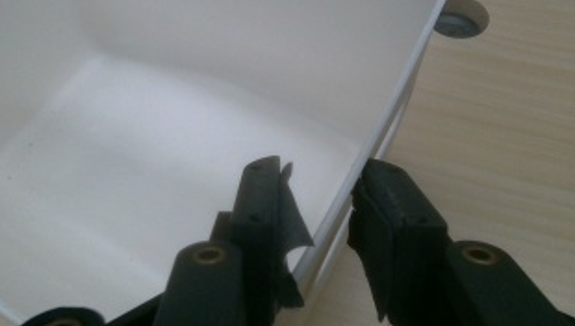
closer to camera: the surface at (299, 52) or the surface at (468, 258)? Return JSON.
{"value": "surface at (468, 258)"}
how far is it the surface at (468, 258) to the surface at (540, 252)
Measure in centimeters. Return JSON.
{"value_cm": 20.1}
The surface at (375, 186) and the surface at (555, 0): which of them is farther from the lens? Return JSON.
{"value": "surface at (555, 0)"}
